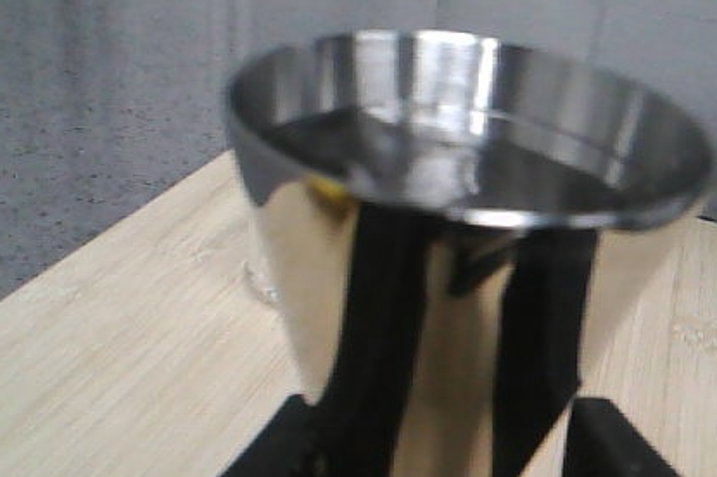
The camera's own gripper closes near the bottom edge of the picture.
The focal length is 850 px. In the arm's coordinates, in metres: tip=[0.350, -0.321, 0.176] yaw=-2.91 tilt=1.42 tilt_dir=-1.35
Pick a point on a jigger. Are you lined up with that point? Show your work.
Jigger: at (441, 177)
Spot straight below the gripper: (449, 455)
Offset right in the image: about -0.004 m
Offset up in the image: about 0.004 m
Image right, in the arm's axes = (cos(yaw), sin(yaw)) = (cos(-2.91), sin(-2.91)) = (-0.973, -0.230)
Image up, in the arm's axes = (-sin(yaw), cos(yaw)) = (0.230, -0.973)
Move = offset right * image right + offset up * image up = -0.004 * (-0.973, -0.230) + 0.004 * (0.230, -0.973) = (0.005, -0.003) m
Target = tip + move = (0.350, -0.321) + (0.005, -0.003) = (0.355, -0.324) m
Length of the move = sqrt(0.005^2 + (-0.003)^2) = 0.006 m
Lined up (within 0.02 m)? 0.006 < 0.02, so yes
